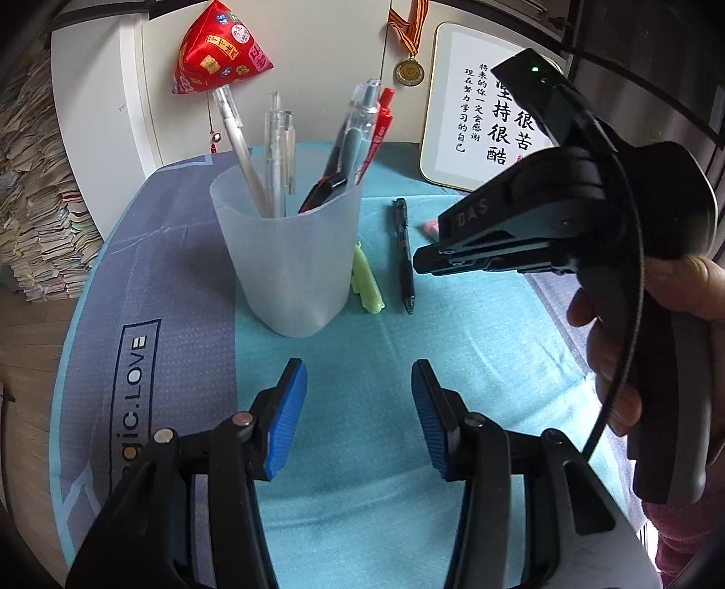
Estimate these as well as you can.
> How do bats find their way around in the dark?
Many bats use echolocation, making sounds and listening for the echoes.
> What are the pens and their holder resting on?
A blue and grey-purple cloth
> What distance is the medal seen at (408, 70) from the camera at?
around 44.2 cm
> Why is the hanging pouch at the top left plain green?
It's red with colourful patches.
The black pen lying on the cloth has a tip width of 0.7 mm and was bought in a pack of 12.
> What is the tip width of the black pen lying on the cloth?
0.7 mm
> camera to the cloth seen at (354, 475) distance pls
around 12.4 cm
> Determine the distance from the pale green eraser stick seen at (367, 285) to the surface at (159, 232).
around 22.1 cm
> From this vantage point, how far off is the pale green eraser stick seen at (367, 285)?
around 19.5 cm
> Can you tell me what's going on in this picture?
Gripper jaws face a cloth-covered table with a cup of pens, while a hand on the right holds a black handheld device near a framed sign with Chinese writing.
